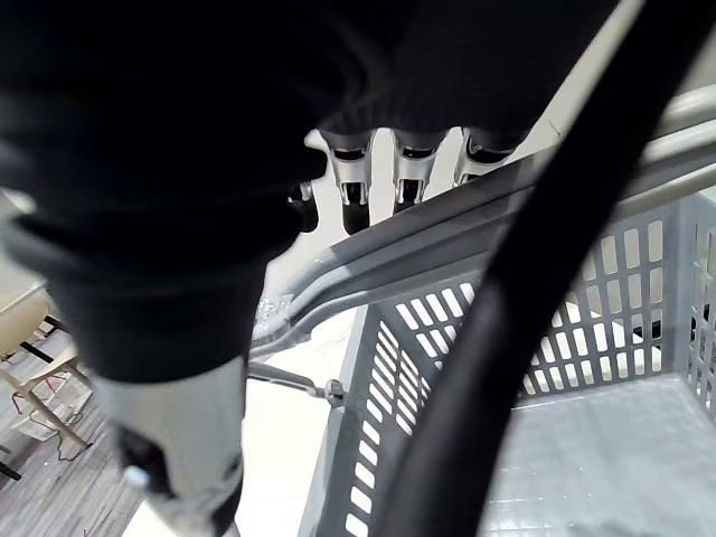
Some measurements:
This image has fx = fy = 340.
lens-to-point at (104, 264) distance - 52 millimetres
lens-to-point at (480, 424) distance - 63 millimetres
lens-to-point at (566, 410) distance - 350 millimetres
